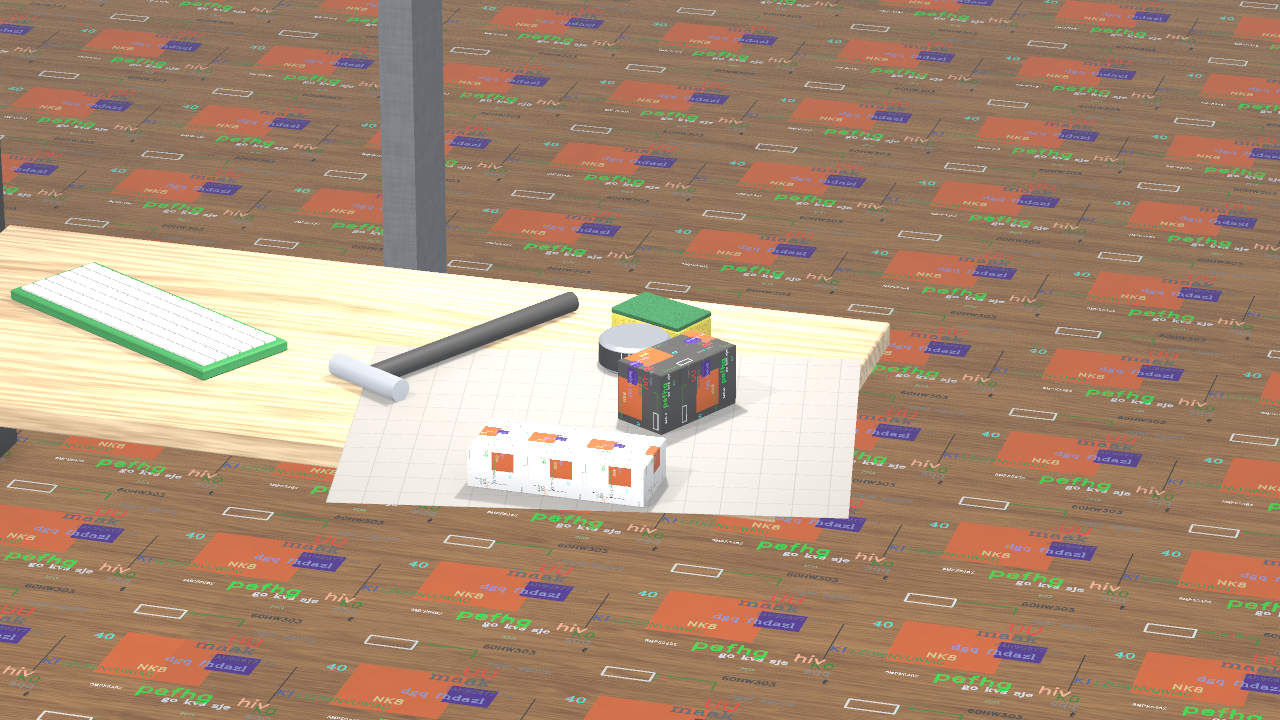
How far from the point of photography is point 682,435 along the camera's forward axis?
5.331 meters

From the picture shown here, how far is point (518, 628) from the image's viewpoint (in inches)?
268.41

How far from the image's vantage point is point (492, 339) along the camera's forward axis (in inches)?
219.21

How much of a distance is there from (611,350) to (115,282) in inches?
25.60

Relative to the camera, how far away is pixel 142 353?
5.545 meters

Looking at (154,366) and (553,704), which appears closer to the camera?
(154,366)

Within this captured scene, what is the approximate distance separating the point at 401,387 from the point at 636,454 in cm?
37.3

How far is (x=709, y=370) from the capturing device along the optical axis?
211.15 inches

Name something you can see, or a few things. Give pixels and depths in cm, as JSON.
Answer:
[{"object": "hammer", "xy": [445, 348], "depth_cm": 551.6}]

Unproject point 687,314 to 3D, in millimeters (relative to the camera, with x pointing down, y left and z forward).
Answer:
(-54, -56, 5570)

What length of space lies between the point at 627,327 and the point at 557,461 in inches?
16.15

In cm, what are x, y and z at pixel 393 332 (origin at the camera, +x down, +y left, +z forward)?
(-3.3, 29.3, 561.2)

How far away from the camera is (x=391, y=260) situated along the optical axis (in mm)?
7633

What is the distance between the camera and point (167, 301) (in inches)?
222.80

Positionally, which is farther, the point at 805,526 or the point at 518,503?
the point at 805,526

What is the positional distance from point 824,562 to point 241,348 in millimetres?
1702

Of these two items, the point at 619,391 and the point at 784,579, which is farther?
the point at 784,579

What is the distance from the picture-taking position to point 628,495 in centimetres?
515.0
